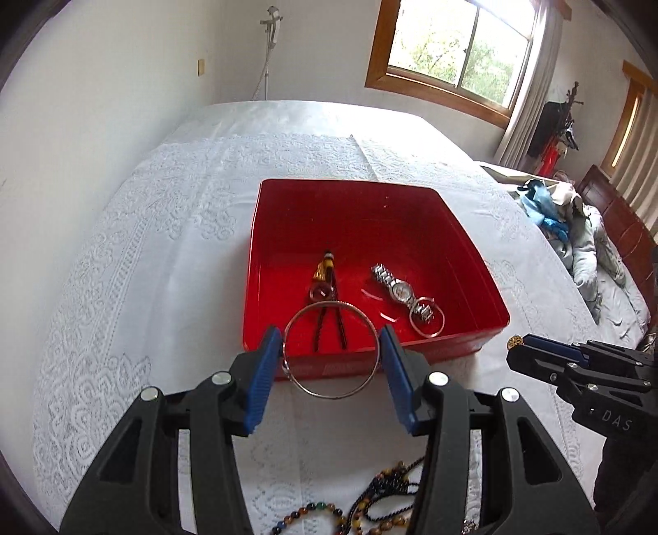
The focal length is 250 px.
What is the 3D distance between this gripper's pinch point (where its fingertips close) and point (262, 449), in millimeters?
135

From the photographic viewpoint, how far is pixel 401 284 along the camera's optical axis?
290 millimetres

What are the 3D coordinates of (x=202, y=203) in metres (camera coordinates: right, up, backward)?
(-0.206, 0.110, -0.362)

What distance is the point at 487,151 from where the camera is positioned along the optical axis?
6.153ft

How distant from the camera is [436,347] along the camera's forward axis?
0.20 metres

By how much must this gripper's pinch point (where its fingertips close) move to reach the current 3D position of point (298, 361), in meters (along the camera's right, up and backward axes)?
(-0.023, -0.030, -0.042)

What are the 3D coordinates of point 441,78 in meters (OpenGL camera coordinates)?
(0.896, 1.556, -1.457)

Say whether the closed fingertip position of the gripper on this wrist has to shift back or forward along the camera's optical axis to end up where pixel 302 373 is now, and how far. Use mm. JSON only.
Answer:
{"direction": "forward", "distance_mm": 65}

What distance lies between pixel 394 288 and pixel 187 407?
0.25 m

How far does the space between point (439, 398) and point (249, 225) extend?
0.32 metres

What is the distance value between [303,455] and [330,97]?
182.6 cm

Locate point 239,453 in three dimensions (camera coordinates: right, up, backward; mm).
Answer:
(-77, -154, -164)

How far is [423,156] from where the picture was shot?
1.938ft

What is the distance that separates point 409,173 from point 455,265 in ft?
0.92

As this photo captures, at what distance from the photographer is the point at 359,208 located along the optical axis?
0.34m

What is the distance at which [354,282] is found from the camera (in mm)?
297

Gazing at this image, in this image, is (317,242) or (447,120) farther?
(447,120)

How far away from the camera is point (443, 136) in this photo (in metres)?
0.80

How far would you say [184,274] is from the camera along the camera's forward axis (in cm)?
27.4

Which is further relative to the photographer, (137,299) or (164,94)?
(164,94)

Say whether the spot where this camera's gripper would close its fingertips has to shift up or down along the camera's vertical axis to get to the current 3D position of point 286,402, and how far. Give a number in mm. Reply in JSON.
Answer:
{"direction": "down", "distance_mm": 81}

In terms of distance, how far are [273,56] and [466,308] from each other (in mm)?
1650

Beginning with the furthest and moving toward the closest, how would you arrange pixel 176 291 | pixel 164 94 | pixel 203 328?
1. pixel 164 94
2. pixel 176 291
3. pixel 203 328

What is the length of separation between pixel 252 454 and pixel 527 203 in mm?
1497

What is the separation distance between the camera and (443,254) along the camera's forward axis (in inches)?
12.77

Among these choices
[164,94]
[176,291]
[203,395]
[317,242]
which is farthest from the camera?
[164,94]

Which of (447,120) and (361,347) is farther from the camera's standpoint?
(447,120)
